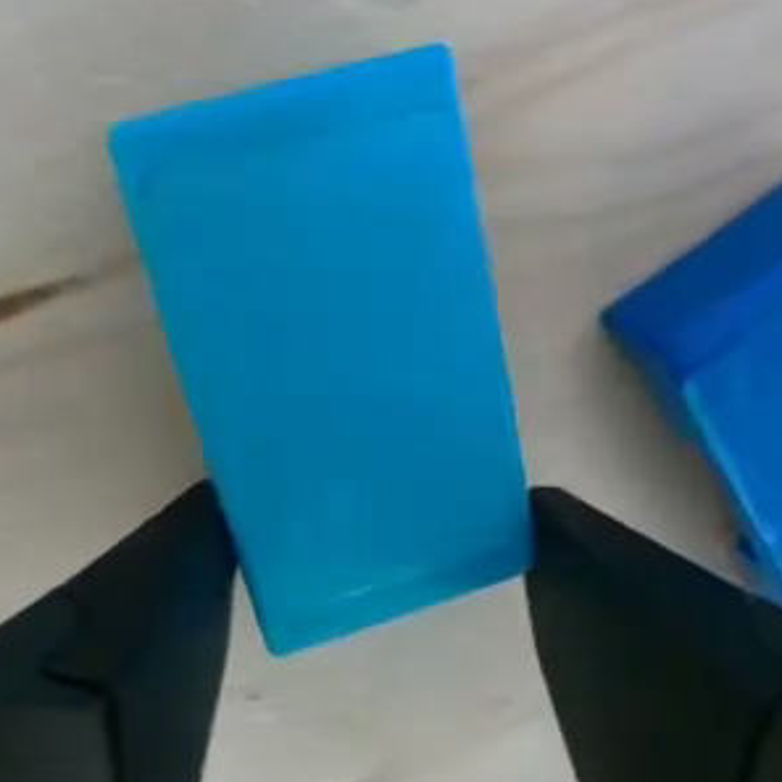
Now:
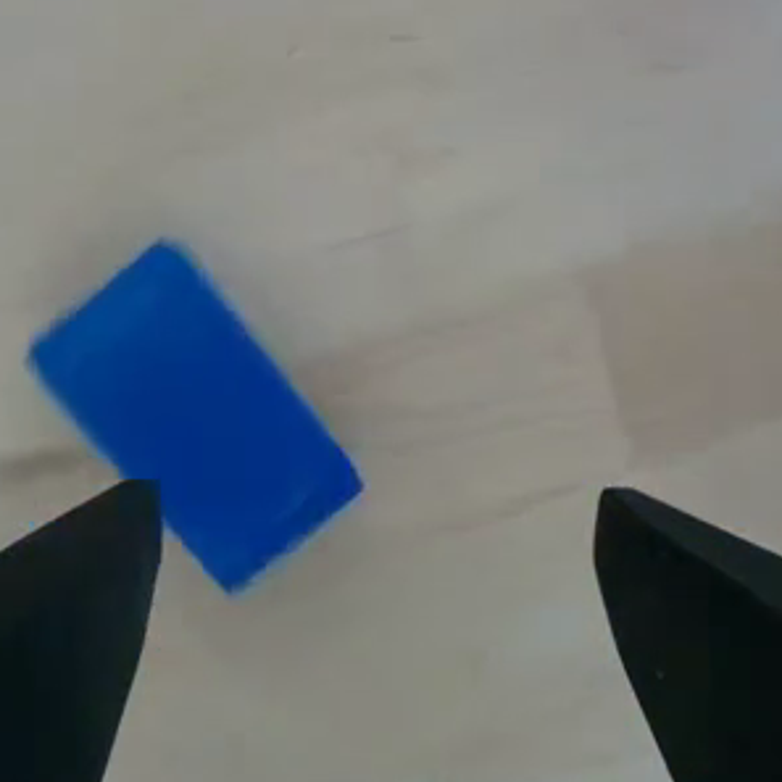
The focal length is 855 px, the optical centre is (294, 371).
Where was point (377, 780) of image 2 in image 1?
hidden
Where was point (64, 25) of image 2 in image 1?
out of view
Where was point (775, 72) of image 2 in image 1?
out of view
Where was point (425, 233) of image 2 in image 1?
out of view
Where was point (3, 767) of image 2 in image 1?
on the gripper
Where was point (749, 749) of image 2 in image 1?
on the gripper
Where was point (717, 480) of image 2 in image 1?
out of view
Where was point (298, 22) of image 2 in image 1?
out of view
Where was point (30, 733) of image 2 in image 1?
on the gripper
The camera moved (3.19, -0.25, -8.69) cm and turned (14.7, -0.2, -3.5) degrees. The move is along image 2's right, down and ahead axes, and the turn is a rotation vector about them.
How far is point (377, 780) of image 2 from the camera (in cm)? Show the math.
In image 1: hidden, so can't triangulate
Estimated depth ≈ 19.1 cm
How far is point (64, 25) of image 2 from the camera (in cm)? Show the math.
In image 1: out of view, so can't triangulate
Estimated depth ≈ 17.2 cm
